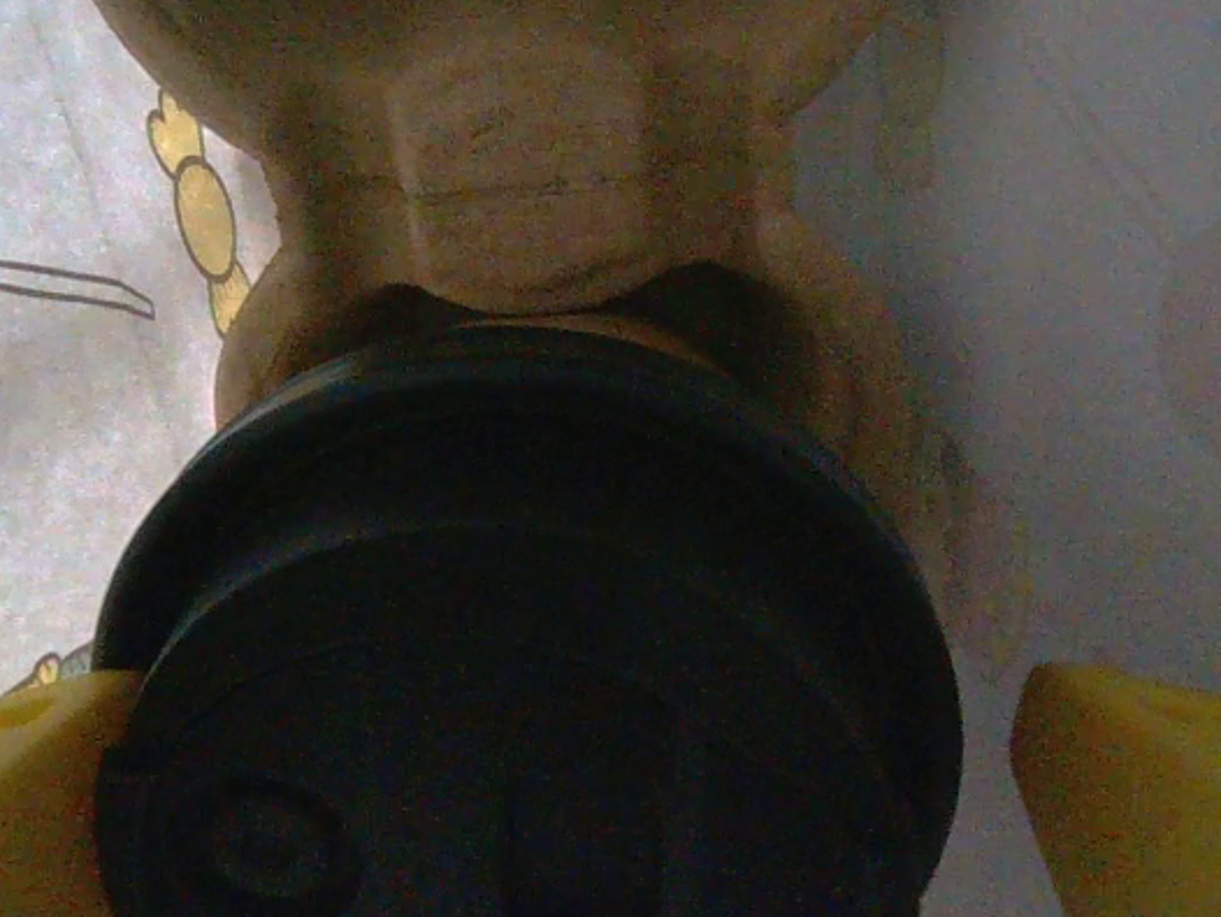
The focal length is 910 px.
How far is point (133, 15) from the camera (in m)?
0.110
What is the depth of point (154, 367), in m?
0.175
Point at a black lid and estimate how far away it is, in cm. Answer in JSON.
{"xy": [509, 623], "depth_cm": 7.4}
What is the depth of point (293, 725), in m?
0.076
